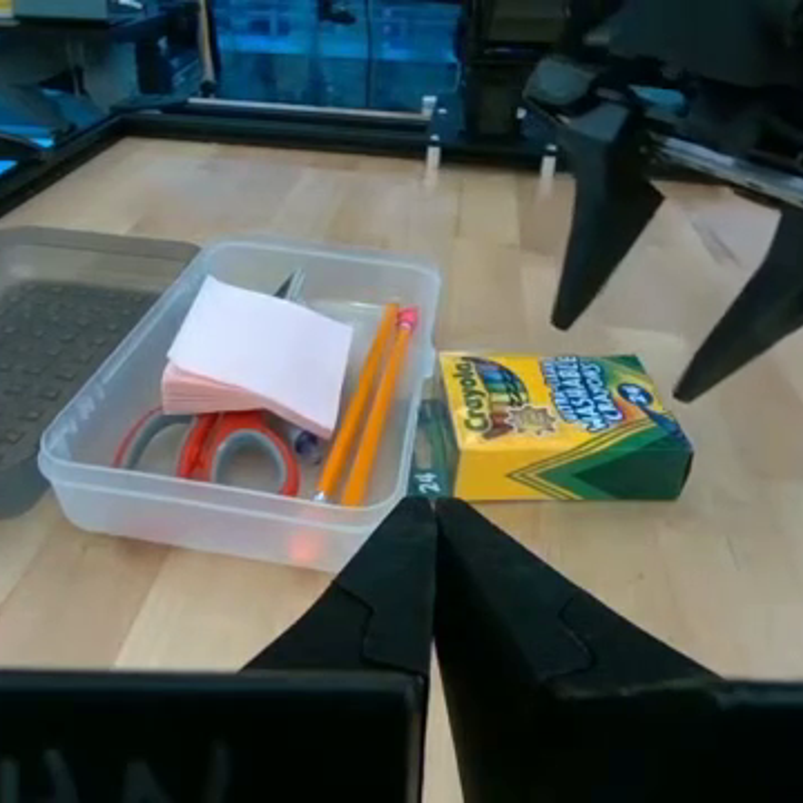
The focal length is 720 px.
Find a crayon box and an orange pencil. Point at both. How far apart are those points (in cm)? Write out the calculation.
Crayon box: at (560, 427), depth ≈ 30.2 cm
Orange pencil: at (346, 436), depth ≈ 31.2 cm
Gap across the image ≈ 9.0 cm
Depth gap = 31.2 − 30.2 = 1.0 cm
Straight-line distance = √(gap across the image² + depth gap²) = √(9.0² + 1.0²) = 9.1 cm
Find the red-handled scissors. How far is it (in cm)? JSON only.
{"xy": [221, 433], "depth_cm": 30.3}
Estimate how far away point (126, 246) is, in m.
0.46
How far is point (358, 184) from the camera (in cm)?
64.0
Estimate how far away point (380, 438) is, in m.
0.32
